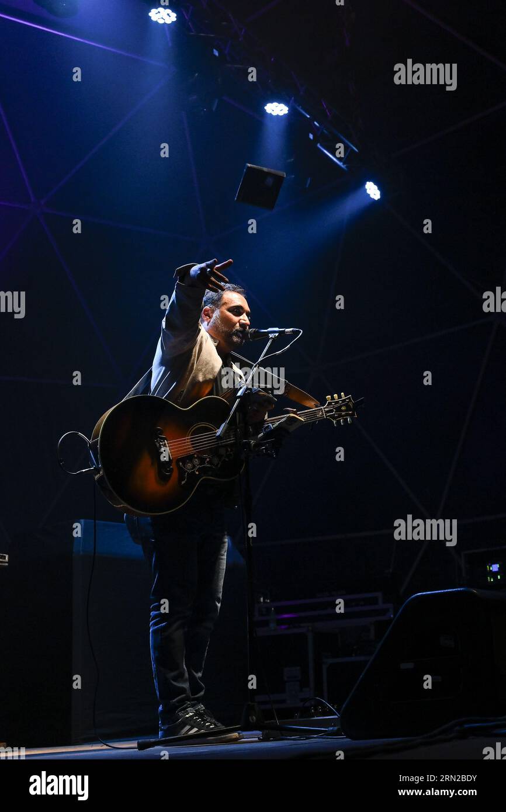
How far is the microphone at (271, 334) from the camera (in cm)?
363.5
